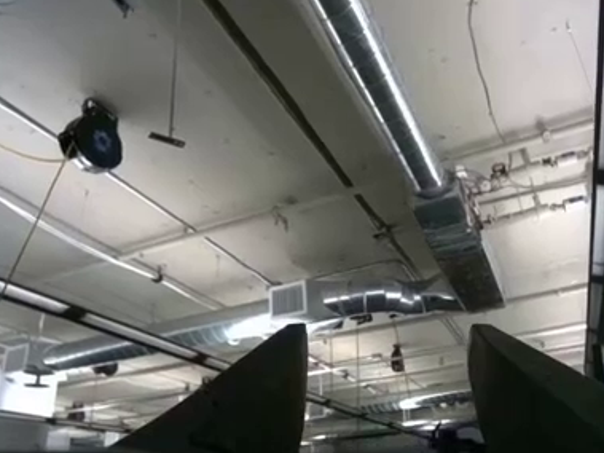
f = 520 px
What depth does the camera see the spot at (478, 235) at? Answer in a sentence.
The image puts the spot at (478, 235) at a depth of 3.47 metres.
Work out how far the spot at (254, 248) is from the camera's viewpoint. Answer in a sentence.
The estimated depth of the spot at (254, 248) from the camera is 3.83 metres.
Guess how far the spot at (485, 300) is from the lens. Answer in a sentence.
Seen from the camera, the spot at (485, 300) lies at a depth of 4.18 metres.
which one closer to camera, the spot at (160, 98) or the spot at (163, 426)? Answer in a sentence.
Between the spot at (160, 98) and the spot at (163, 426), the one closer to the camera is the spot at (163, 426).
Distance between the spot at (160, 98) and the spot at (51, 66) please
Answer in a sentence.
Between the spot at (160, 98) and the spot at (51, 66), the distance is 0.47 metres.
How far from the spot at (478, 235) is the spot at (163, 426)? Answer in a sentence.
The distance from the spot at (163, 426) to the spot at (478, 235) is 3.62 metres.
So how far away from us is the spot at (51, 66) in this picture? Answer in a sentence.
As far as I can tell, the spot at (51, 66) is 2.39 metres from the camera.
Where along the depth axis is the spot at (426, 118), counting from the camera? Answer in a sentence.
From the lens, the spot at (426, 118) is about 2.80 metres away.
